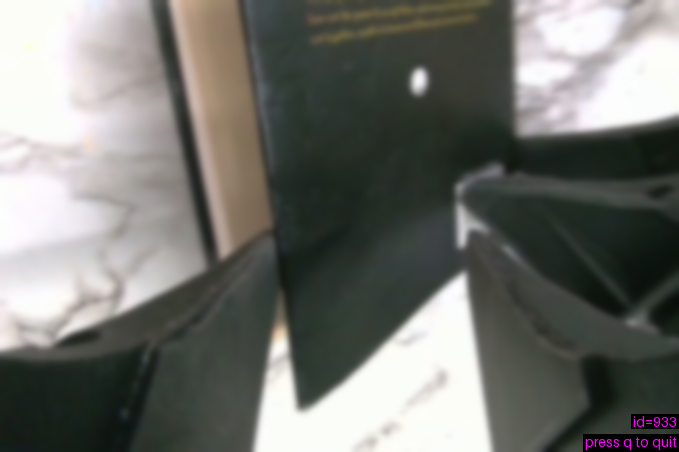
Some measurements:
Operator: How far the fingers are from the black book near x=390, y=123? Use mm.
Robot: 46
